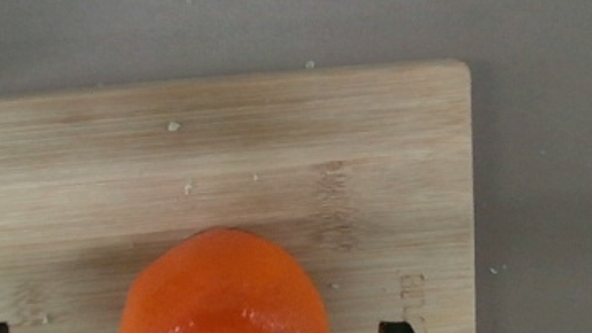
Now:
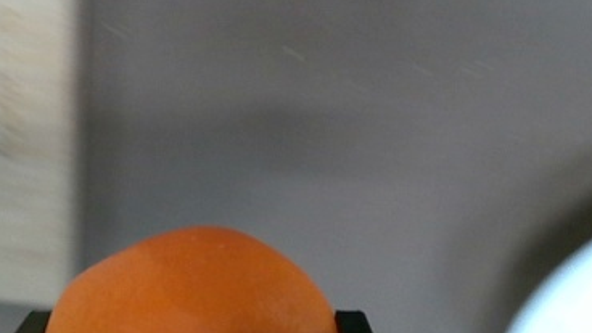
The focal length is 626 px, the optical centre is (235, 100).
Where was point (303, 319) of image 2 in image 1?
moved
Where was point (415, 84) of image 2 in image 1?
out of view
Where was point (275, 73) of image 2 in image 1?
out of view
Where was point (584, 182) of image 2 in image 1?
out of view
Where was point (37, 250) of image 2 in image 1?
out of view
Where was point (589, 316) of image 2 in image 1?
out of view
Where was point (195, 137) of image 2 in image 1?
out of view
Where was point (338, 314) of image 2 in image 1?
on the gripper
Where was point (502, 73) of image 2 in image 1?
out of view
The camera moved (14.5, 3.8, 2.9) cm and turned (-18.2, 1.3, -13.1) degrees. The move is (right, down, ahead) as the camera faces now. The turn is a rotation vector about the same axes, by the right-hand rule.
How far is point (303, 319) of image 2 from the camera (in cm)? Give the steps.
Match in image 1: it moved, so can't triangulate
Depth by eye ≈ 12.8 cm
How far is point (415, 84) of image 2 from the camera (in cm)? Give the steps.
Match in image 1: out of view, so can't triangulate
Depth by eye ≈ 26.5 cm
